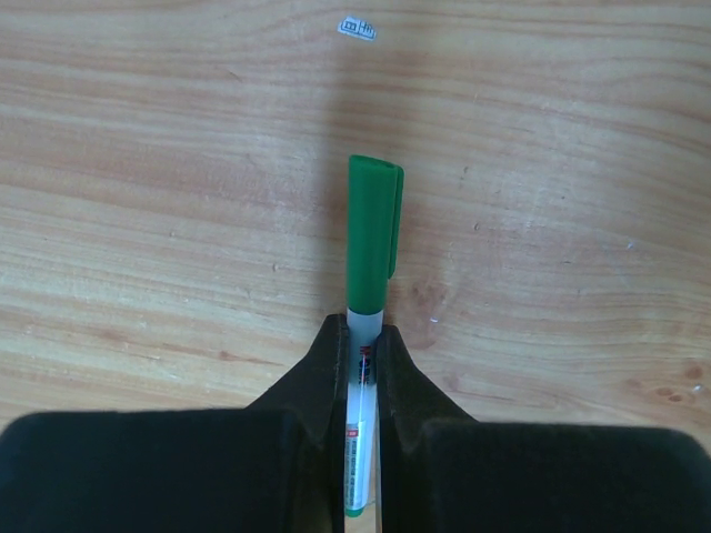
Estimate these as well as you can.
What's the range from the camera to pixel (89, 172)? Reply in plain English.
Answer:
The estimated depth of pixel (89, 172) from the camera is 5.2 inches.
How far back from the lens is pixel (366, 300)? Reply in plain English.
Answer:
In camera coordinates, pixel (366, 300) has a depth of 4.8 inches.
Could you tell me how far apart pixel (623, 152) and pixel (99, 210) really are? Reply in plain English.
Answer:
A straight line from pixel (623, 152) to pixel (99, 210) would be 5.6 inches long.
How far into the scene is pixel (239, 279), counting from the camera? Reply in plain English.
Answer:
Pixel (239, 279) appears at a camera distance of 5.7 inches.
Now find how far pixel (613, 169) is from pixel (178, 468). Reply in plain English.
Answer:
The distance separating pixel (178, 468) and pixel (613, 169) is roughly 4.9 inches.
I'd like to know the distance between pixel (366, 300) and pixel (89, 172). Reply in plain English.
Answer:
In the real scene, pixel (366, 300) and pixel (89, 172) are separated by 3.3 inches, point to point.
